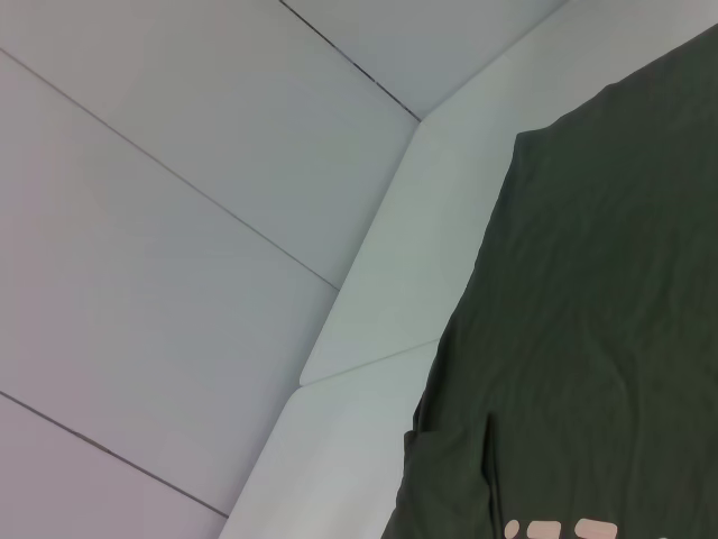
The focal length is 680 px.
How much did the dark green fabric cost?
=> I can't tell from the photo what the fabric cost.
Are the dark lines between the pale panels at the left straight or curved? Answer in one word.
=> Straight
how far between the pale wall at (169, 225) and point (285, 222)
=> about 0.189 metres
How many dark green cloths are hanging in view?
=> There is one dark green cloth in view.
